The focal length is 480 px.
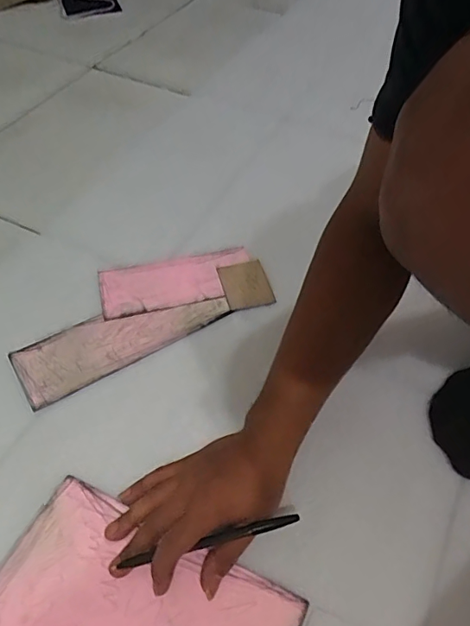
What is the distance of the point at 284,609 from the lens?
1.256 ft

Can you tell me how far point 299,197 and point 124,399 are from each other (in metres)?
0.38

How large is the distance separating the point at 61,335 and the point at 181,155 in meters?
0.44

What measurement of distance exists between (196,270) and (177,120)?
0.37 m

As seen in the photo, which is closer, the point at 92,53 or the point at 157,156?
the point at 157,156

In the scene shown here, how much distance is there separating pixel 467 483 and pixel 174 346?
0.33 meters

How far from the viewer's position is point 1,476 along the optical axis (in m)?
0.44

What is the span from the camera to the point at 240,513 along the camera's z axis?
1.285 feet

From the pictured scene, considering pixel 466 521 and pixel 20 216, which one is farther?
pixel 20 216

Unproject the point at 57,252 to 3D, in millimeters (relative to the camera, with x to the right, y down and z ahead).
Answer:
(-234, -79, 652)

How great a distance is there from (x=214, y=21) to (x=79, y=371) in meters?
0.91

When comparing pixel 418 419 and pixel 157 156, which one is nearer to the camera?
pixel 418 419

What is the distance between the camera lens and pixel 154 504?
0.41 metres

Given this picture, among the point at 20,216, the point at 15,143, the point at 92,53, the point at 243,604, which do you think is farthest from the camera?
the point at 92,53

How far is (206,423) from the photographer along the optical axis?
48.3 cm

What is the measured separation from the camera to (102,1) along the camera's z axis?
1131 mm

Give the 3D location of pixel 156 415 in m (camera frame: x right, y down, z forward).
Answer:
(-0.078, 0.103, 0.485)

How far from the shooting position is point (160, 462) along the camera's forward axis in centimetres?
45.2

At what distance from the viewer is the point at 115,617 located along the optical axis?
381mm

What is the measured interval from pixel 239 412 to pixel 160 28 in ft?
3.21

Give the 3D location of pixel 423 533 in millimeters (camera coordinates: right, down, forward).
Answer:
(168, 196, 417)

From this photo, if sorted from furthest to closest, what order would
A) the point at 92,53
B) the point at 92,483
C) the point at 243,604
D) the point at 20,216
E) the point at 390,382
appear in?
the point at 92,53 > the point at 20,216 > the point at 390,382 > the point at 92,483 > the point at 243,604

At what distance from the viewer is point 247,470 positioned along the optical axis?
403 millimetres
